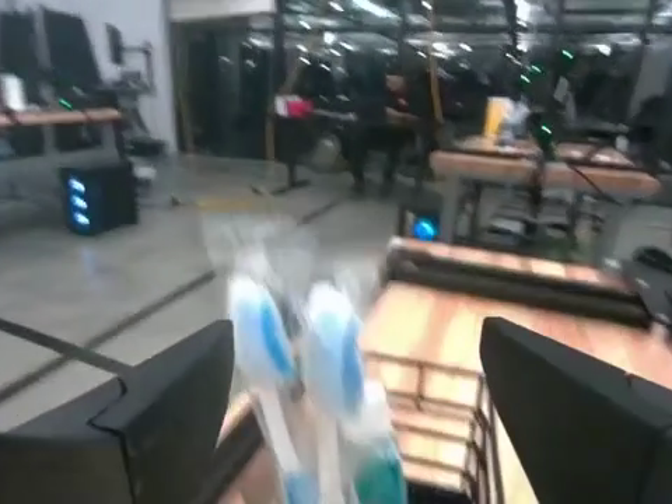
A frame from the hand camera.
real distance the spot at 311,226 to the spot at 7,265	198.7 cm
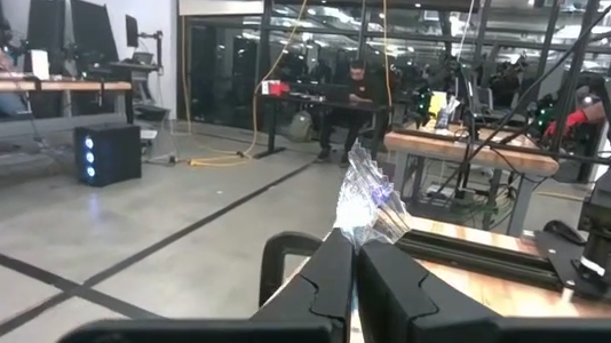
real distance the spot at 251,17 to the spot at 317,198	284.2 cm
